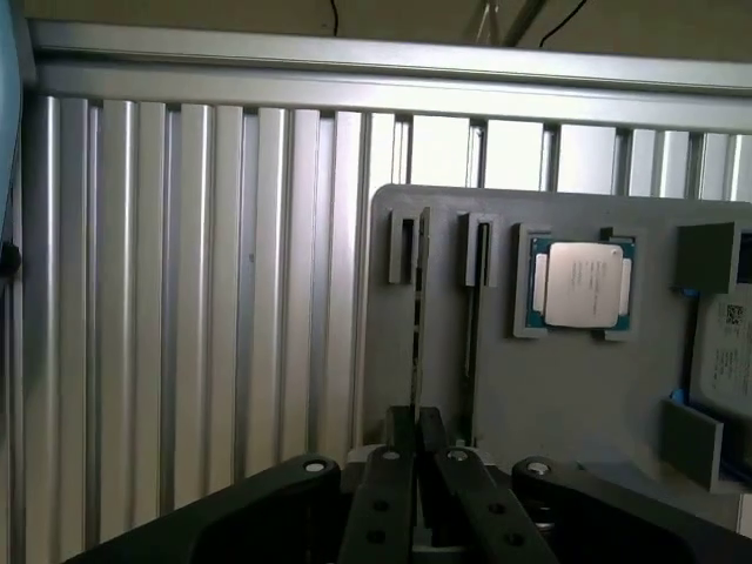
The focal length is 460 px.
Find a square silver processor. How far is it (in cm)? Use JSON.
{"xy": [583, 281], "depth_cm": 22.7}
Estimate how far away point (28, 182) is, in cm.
23.8
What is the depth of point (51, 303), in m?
0.243
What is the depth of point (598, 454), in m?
0.247
